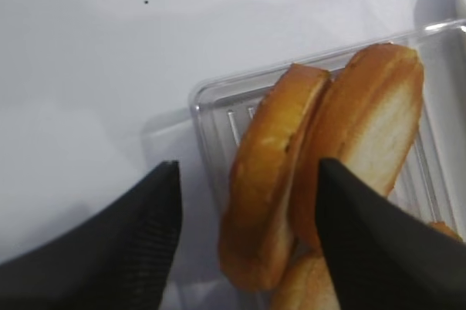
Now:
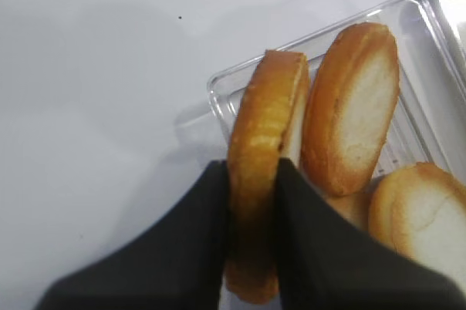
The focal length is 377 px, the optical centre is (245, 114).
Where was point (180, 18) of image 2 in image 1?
[145, 2]
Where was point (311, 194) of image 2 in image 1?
on the gripper
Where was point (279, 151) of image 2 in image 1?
moved
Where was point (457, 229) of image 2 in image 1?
out of view
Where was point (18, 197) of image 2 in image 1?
out of view
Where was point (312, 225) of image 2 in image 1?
on the gripper
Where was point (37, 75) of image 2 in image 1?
out of view
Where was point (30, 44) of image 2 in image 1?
out of view
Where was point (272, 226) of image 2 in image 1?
on the gripper
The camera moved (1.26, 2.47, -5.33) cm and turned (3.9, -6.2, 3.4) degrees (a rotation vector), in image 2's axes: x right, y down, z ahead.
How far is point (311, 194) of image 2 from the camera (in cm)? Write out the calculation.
Match in image 1: it moves with the camera, so can't triangulate
Estimated depth ≈ 9.3 cm
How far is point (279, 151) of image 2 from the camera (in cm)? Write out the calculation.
Match in image 1: it moved, so can't triangulate
Estimated depth ≈ 10.6 cm
